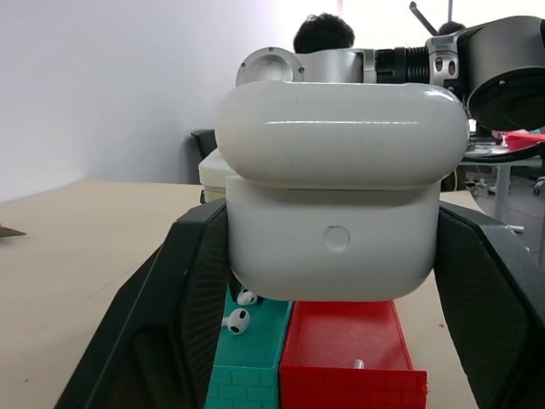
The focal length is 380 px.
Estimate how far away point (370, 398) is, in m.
0.184
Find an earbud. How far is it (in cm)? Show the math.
Location: (238, 320)
Endpoints: (229, 329), (247, 311)
Size in the image = √((247 − 229)² + (329 − 311)²) = 25 px
True size ≈ 1.7 cm
Distance from the camera = focal length × true size / size in the image = 380 × 1.7 / 25 = 25.8 cm
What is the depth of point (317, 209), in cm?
8.3
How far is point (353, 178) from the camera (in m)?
0.077
